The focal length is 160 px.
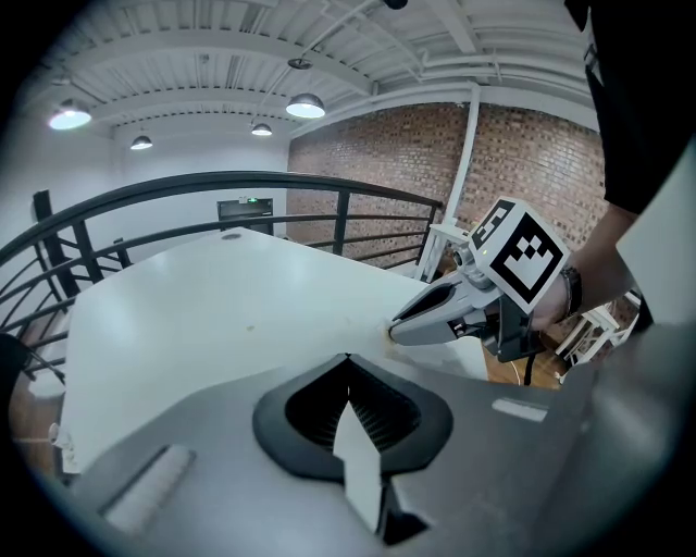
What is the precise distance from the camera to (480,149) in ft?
4.388

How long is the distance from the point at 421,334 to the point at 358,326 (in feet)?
0.339

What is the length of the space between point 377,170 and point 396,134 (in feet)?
2.188

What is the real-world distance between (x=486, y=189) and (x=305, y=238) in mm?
4769

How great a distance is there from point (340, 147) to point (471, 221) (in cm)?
296.7

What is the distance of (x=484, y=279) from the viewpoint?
11.9 centimetres

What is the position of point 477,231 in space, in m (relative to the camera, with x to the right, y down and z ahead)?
(0.138, -0.045, 0.147)

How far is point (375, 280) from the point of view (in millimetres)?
372

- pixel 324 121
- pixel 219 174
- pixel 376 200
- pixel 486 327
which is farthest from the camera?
pixel 324 121

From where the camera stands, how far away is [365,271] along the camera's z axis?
401 mm

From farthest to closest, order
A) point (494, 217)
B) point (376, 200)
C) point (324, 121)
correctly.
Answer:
point (324, 121)
point (376, 200)
point (494, 217)

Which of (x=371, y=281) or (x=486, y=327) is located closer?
(x=486, y=327)

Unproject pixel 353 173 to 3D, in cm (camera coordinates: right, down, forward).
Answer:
(10.4, -196.3, 295.7)

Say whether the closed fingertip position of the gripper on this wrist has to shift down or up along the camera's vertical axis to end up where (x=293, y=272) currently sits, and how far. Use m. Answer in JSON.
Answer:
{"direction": "up", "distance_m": 0.054}

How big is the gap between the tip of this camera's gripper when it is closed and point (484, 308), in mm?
117

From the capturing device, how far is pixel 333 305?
0.907 feet

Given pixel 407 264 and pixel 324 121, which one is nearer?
pixel 407 264

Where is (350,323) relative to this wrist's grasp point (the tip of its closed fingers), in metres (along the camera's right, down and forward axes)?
(-0.005, 0.025, 0.136)

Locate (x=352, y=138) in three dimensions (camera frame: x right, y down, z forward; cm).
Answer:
(8.3, -266.1, 272.5)

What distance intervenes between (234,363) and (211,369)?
2.9 cm

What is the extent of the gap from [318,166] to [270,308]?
4561mm

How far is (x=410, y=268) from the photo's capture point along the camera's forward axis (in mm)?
1898

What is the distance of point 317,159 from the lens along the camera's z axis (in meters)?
3.736

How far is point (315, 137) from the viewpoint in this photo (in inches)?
140.38

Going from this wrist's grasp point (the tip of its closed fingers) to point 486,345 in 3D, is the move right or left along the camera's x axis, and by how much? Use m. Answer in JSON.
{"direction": "right", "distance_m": 0.140}

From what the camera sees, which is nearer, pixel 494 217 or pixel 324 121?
pixel 494 217

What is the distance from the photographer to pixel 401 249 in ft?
5.745
